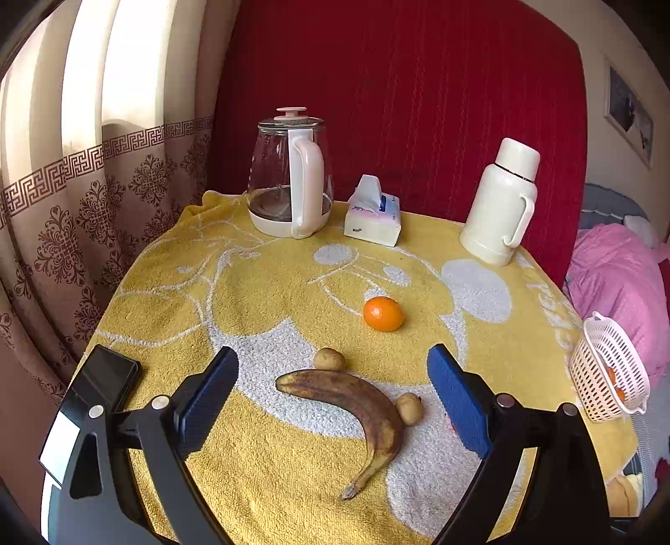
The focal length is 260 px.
The banana at (356, 409) and the point at (208, 476) are 13.1cm apart.
The camera is separated from the point at (344, 378) by 20.2cm.
The camera is separated from the banana at (356, 409) by 18.6cm.
In camera coordinates, the point at (496, 226) has a depth of 40.4cm.
Looking through the camera, the point at (208, 476) is about 13.3cm away.
For the point at (145, 100) versus the point at (226, 304), the deeper object is the point at (145, 100).
